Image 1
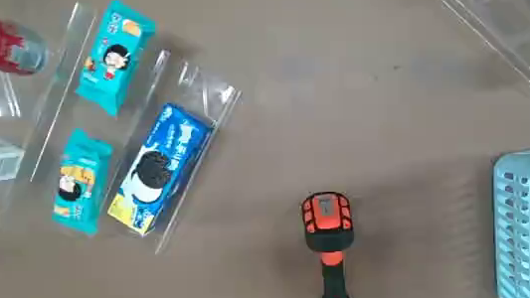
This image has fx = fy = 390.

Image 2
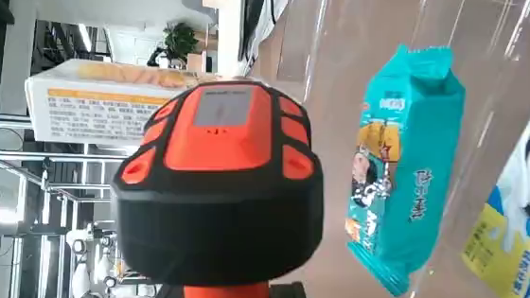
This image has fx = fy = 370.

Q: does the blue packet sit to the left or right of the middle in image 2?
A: right
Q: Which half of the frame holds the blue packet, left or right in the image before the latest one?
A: left
